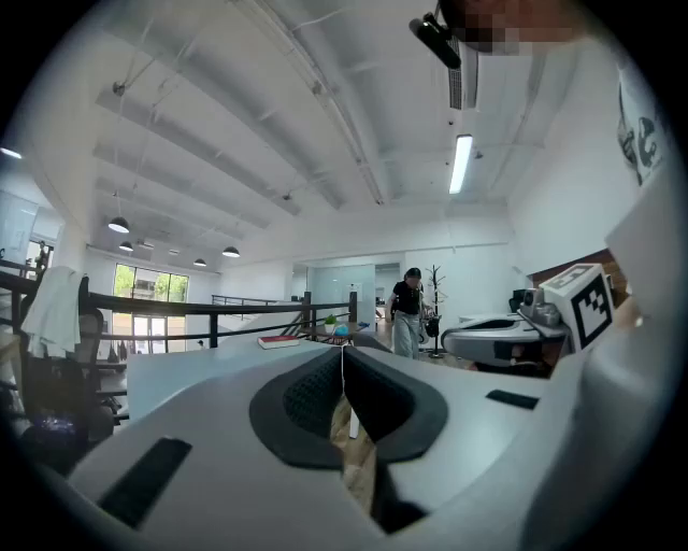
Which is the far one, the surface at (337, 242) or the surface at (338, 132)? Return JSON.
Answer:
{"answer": "surface at (337, 242)"}
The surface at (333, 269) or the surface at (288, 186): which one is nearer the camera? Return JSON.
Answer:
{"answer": "surface at (288, 186)"}
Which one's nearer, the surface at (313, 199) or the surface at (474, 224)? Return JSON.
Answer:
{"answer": "surface at (474, 224)"}
